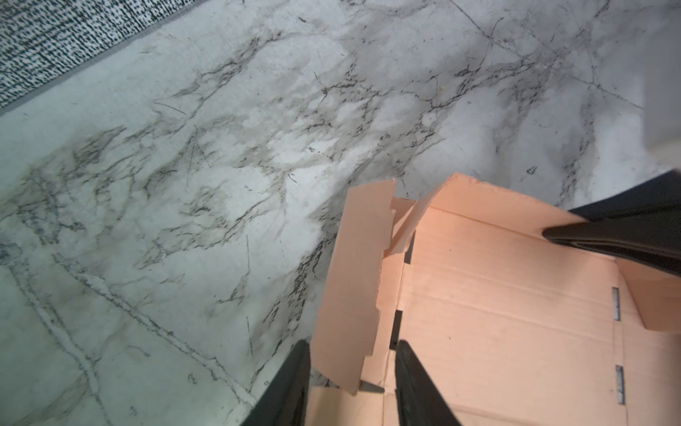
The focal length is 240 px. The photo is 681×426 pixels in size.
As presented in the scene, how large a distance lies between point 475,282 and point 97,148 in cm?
27.7

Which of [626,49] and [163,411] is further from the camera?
[626,49]

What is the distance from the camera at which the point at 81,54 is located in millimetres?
211

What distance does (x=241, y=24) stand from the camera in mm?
205

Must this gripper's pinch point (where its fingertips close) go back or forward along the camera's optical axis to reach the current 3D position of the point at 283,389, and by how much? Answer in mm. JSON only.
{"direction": "back", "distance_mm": 26}

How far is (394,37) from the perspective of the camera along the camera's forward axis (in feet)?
0.674

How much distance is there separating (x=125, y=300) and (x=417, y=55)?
0.271m

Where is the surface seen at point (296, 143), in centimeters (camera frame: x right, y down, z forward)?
(-4.1, -5.3, 17.9)

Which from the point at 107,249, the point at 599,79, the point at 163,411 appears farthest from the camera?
the point at 599,79

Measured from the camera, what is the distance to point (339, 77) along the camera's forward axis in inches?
7.65

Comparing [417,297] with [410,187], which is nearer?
[417,297]

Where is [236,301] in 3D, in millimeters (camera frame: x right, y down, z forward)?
(-73, 50, 152)

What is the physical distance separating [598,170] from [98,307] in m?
0.358

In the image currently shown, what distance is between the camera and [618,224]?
0.357 feet

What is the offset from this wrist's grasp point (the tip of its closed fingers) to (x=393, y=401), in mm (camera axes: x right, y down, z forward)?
(24, 41, 34)

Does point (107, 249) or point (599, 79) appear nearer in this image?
point (107, 249)

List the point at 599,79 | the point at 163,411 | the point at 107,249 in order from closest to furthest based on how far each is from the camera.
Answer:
the point at 163,411, the point at 107,249, the point at 599,79

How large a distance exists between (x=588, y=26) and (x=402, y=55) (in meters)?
0.173

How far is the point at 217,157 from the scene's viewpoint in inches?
6.88

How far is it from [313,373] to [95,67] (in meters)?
0.274

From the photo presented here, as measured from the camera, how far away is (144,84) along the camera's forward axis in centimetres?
18.8

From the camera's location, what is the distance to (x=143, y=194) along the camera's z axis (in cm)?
16.7

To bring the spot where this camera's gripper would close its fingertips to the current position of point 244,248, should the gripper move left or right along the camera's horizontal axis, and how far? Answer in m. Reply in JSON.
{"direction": "left", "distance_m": 0.071}

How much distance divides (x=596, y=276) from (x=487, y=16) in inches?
8.54

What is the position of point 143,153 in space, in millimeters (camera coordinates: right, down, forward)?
(-152, -44, 174)

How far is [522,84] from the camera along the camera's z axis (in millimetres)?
197

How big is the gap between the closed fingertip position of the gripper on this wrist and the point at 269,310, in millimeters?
76
